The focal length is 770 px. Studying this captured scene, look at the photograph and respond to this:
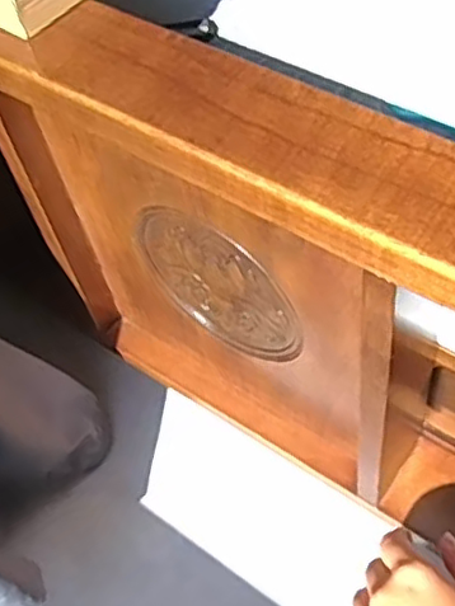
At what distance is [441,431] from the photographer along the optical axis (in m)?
0.817

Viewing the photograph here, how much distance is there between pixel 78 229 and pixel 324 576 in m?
0.481

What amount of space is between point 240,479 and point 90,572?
8.03 inches

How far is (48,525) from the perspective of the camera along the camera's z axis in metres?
0.960

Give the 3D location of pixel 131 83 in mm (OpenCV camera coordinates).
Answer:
(-69, -160, 561)

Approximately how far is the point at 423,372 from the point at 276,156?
34.1 centimetres

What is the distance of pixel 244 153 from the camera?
50.7 centimetres

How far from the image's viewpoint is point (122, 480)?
999 mm

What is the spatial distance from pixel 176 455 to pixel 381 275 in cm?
58.9

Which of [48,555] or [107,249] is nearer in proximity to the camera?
[107,249]

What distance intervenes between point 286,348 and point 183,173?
0.262m

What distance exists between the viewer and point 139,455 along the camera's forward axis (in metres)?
1.022

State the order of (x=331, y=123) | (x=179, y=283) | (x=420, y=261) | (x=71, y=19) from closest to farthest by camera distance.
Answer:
(x=420, y=261), (x=331, y=123), (x=71, y=19), (x=179, y=283)

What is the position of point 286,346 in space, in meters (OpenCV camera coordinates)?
(0.058, 0.042, 0.744)

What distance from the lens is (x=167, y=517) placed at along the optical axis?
3.160 ft

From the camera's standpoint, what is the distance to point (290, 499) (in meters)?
0.947

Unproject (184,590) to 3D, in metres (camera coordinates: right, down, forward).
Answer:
(-0.048, 0.331, 0.908)

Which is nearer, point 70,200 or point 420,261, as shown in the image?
point 420,261

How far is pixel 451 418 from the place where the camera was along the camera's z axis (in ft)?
2.619

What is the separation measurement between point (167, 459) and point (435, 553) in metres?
0.365

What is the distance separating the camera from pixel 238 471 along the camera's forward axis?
3.218ft

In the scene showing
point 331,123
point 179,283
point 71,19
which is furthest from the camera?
point 179,283

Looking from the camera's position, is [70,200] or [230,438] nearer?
[70,200]
